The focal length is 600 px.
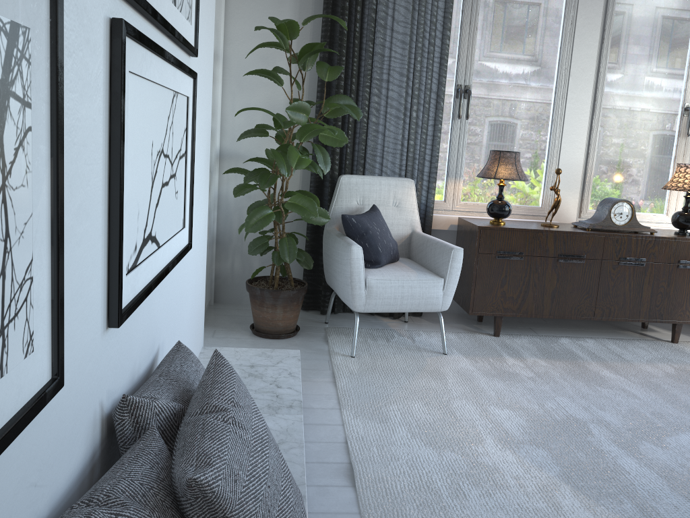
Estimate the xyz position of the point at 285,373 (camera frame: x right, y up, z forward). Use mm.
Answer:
(-215, -499, 2156)

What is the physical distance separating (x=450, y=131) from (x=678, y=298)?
5.13 ft

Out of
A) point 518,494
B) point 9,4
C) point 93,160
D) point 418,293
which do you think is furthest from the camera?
point 418,293

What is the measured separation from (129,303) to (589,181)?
3187mm

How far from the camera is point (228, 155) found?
3427 mm

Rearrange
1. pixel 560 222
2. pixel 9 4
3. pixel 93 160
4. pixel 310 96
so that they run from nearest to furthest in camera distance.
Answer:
1. pixel 9 4
2. pixel 93 160
3. pixel 310 96
4. pixel 560 222

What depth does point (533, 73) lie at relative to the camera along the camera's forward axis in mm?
3537

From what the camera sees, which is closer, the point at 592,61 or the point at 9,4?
the point at 9,4

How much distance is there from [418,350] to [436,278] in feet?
1.25

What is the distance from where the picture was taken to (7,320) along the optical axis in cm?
63

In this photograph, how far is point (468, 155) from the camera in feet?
11.7

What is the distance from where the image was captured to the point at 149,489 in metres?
0.89

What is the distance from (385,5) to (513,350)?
1.96 meters

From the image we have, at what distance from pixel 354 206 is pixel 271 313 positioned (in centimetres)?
73

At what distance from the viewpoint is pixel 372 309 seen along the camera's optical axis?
279 cm

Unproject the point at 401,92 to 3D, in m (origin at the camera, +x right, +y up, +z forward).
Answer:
(0.31, 0.79, 3.30)

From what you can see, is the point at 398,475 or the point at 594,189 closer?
the point at 398,475

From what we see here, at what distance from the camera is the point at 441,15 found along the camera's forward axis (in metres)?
3.32

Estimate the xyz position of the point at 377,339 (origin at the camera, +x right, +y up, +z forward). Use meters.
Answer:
(0.16, -0.54, 3.07)

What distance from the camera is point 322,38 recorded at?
10.7 feet

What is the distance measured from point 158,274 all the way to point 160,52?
19.3 inches

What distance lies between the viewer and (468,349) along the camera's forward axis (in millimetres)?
3022
